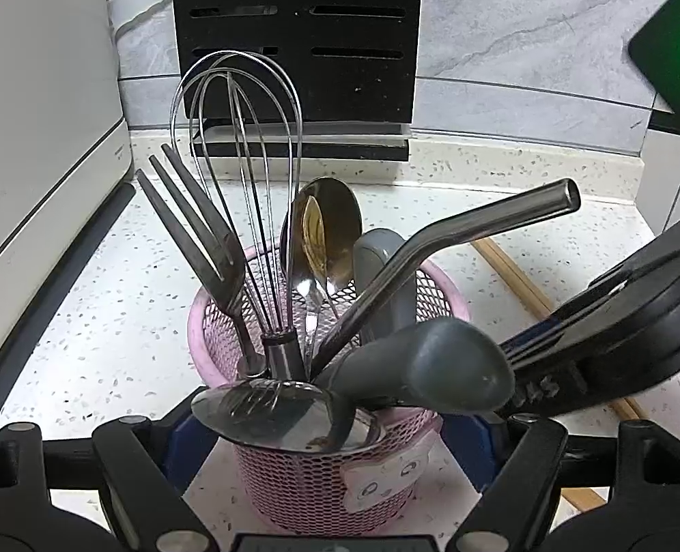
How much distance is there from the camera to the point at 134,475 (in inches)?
2.93

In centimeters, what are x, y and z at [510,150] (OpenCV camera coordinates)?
(13.4, -9.9, 37.6)

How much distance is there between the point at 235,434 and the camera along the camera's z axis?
0.104 meters

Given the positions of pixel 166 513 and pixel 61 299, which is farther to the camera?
pixel 61 299

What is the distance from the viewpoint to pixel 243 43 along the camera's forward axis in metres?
0.299

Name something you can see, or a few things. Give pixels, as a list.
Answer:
- pink mesh utensil cup (332, 488)
- fork (189, 215)
- whisk (242, 144)
- metal straw (469, 236)

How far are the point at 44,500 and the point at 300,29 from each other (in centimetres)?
29.7

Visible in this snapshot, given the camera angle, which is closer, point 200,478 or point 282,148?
point 200,478

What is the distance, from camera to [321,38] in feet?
0.970

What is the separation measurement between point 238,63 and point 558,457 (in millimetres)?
303

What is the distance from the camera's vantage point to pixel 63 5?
25.4 centimetres

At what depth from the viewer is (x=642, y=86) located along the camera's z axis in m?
0.341

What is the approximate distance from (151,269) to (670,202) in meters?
1.056

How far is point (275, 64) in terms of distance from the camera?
0.307 metres

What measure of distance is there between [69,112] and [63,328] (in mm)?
140

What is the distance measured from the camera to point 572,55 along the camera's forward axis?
0.334 meters

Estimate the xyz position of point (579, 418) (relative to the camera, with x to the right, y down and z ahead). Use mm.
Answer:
(123, 73, 232)

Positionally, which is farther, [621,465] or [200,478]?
[200,478]
